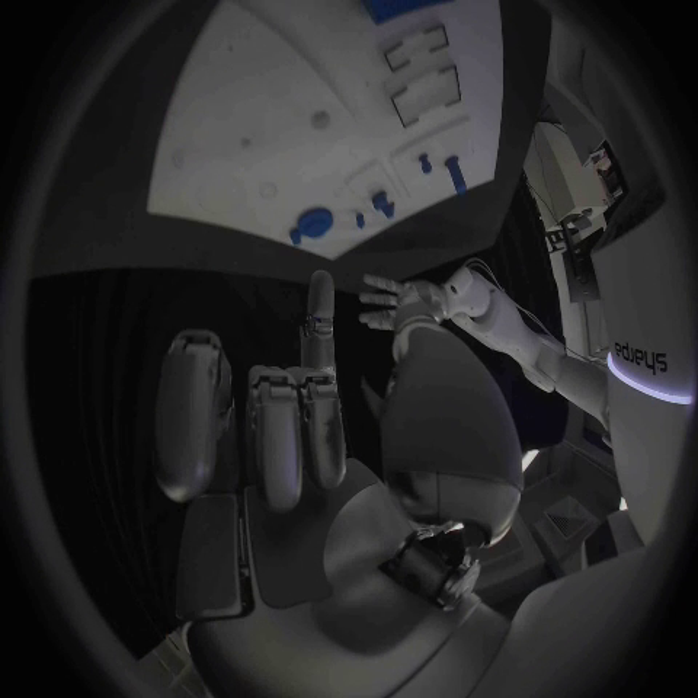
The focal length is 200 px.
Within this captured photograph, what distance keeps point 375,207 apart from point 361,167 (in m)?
0.06

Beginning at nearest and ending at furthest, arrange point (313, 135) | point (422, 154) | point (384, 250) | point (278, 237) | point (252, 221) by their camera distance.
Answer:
1. point (313, 135)
2. point (422, 154)
3. point (252, 221)
4. point (278, 237)
5. point (384, 250)

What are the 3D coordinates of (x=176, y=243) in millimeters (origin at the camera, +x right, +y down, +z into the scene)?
(-270, -135, 227)

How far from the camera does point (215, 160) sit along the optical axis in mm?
143

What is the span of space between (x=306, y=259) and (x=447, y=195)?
1.068 feet

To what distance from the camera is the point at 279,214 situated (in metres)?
0.27

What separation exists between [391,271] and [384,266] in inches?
2.54

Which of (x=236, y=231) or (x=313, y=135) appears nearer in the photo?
(x=313, y=135)

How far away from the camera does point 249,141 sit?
0.14m

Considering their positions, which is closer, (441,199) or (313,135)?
(313,135)

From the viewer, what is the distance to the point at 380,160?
0.688 ft

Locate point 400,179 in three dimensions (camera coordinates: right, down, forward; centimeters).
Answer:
(8.4, -20.4, 24.5)

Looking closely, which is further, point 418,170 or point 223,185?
point 418,170

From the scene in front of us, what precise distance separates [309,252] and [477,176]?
361 millimetres

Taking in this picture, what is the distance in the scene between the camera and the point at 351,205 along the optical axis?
0.29 m

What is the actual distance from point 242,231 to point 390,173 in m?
0.24

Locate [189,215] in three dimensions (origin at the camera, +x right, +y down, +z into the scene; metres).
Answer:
(-0.213, -0.146, 0.194)

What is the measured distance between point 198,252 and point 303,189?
0.21 m

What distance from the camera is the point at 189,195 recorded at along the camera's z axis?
0.17 meters

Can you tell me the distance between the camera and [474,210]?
352mm

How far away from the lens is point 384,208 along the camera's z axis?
0.977ft

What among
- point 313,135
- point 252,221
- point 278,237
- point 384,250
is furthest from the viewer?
point 384,250

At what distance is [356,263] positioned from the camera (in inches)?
21.45
